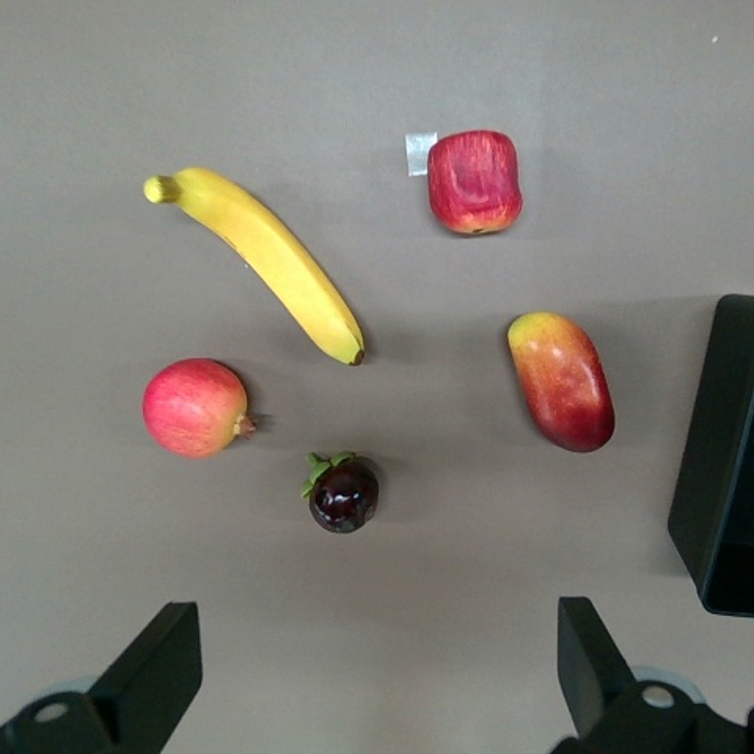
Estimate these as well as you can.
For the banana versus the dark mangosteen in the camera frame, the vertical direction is up.
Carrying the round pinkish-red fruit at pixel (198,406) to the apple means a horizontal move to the right in the frame.
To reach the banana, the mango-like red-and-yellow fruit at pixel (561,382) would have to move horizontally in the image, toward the left.
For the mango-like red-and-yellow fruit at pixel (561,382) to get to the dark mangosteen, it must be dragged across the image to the left.
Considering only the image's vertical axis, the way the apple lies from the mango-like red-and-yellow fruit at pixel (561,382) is up.
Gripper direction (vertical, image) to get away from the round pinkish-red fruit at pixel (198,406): down.
